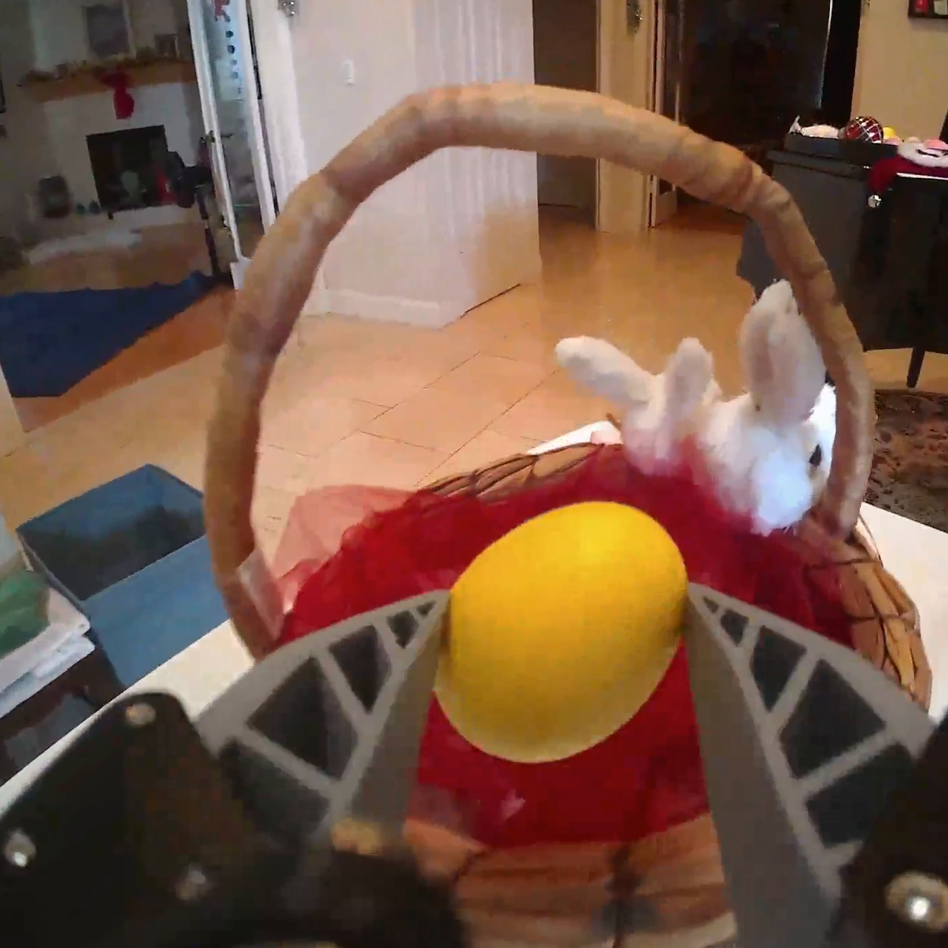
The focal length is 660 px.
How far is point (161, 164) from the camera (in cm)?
435.6
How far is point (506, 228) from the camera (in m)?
3.57
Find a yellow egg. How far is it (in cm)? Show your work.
Position in the image: (566, 613)
Endpoints: (540, 761), (583, 503)
Apparent span = sqrt((583 - 540)^2 + (761 - 503)^2) = 262 px
True span: about 4.9 cm
Distance from the camera = focal length * true span / apparent span = 660 * 4.9 / 262 = 12.3 cm
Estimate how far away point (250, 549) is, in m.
0.18
